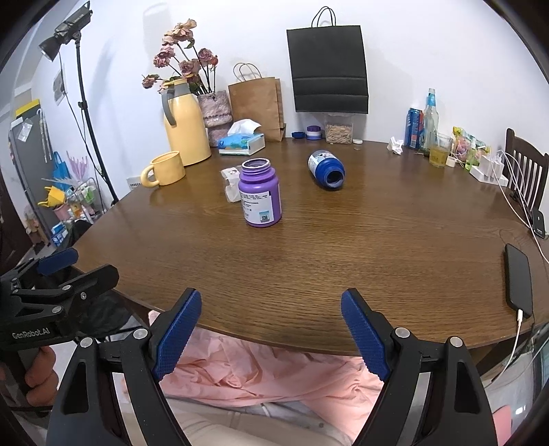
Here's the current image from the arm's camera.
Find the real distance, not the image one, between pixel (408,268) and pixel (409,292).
40 mm
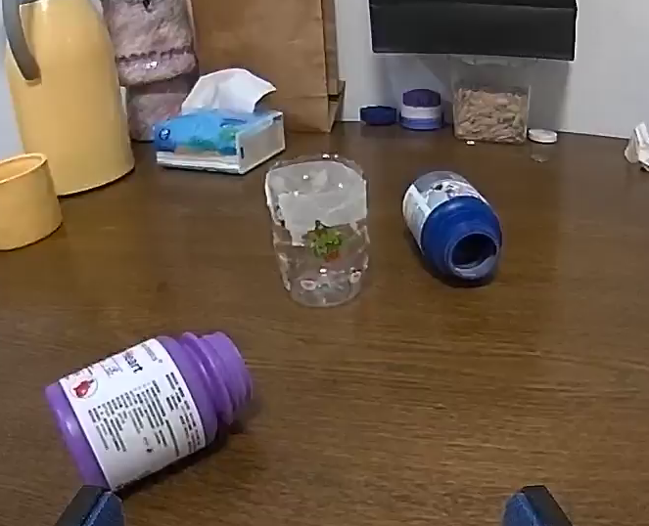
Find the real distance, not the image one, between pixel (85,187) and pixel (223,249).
276 mm
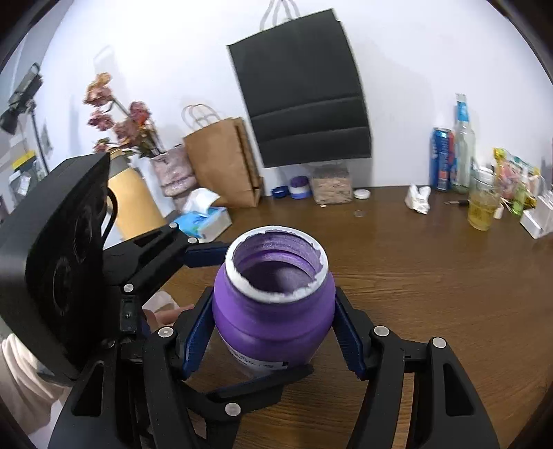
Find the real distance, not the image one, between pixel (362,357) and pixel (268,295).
44 mm
